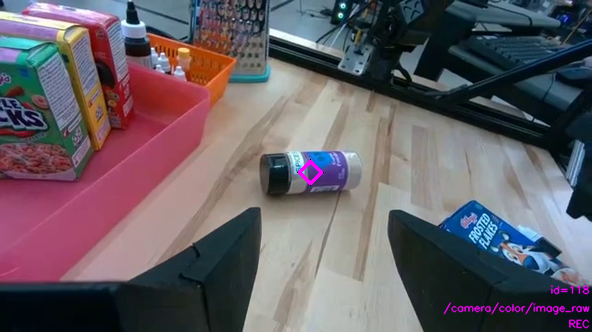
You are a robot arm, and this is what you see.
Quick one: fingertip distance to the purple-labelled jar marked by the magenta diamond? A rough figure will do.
212 mm.
